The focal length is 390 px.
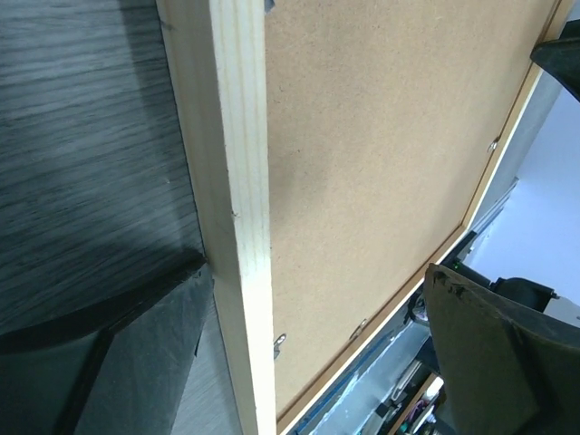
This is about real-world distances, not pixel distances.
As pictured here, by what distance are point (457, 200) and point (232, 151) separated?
341mm

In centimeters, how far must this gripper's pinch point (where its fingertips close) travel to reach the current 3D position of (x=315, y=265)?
6.6

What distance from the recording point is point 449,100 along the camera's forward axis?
236 millimetres

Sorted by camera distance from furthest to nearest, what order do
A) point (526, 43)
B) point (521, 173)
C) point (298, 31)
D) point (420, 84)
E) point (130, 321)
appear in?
point (521, 173)
point (526, 43)
point (420, 84)
point (298, 31)
point (130, 321)

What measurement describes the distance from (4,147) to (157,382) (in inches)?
2.81

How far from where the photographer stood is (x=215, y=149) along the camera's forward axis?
0.352 ft

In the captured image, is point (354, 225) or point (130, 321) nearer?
point (130, 321)

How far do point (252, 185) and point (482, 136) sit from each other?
0.29 metres

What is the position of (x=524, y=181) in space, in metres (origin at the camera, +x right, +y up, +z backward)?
(0.461, 0.071, -0.735)

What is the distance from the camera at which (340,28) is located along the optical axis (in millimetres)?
132

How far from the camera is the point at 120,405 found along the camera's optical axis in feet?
0.30

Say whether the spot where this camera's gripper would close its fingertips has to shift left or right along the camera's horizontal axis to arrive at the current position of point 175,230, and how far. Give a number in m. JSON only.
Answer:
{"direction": "left", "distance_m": 0.045}

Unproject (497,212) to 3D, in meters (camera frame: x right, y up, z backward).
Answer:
(0.423, 0.010, -0.766)

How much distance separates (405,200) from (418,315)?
0.33m

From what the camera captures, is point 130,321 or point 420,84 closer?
point 130,321

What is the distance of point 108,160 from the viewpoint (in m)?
0.10

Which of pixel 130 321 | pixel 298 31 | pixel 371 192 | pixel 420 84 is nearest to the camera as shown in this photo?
pixel 130 321

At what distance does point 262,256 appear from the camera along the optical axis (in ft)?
0.47

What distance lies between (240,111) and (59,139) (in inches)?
1.63

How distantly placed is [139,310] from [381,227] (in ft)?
0.62

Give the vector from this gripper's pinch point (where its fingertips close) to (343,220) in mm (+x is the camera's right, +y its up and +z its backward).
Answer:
(22, 17, -63)

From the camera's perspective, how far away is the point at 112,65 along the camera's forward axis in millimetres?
90

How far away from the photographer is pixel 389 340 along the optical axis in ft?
1.76

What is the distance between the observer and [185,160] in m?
0.12

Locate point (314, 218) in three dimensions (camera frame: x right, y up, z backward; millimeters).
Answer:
(12, -1, -187)

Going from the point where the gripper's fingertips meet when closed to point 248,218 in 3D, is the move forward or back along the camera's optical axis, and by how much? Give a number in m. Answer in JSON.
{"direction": "back", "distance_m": 0.023}

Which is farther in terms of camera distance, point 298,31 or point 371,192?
point 371,192
